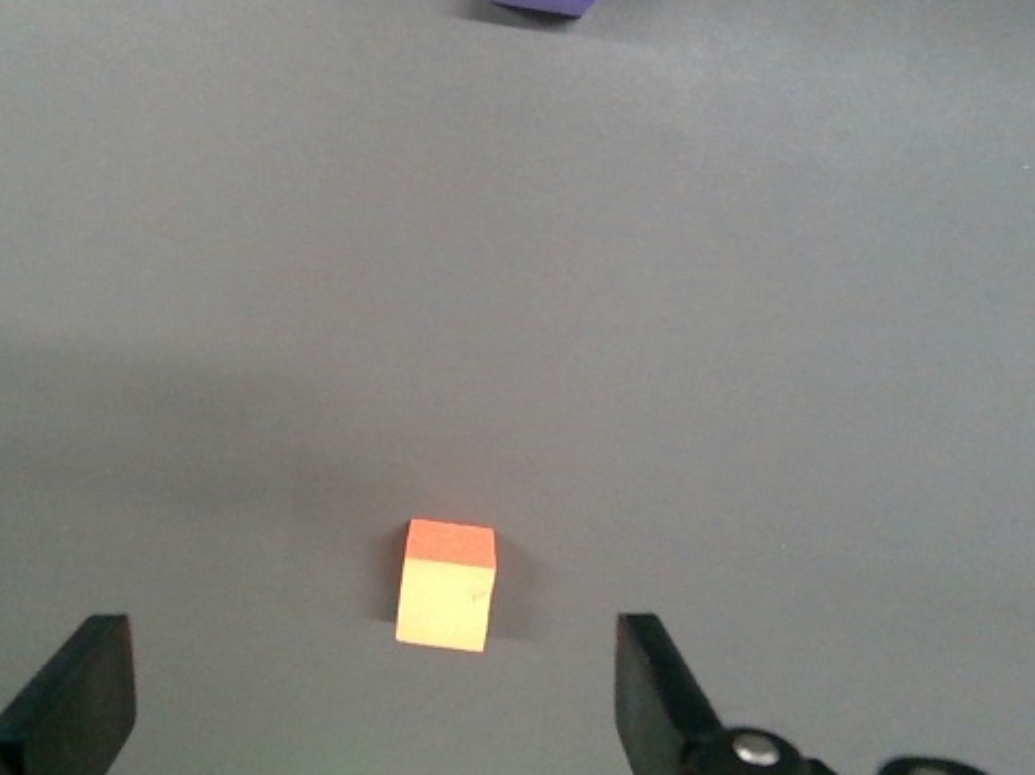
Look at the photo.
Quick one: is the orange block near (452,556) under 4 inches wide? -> Yes
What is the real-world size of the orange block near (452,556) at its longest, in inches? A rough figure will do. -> 3 inches
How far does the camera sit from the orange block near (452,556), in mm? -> 547 millimeters
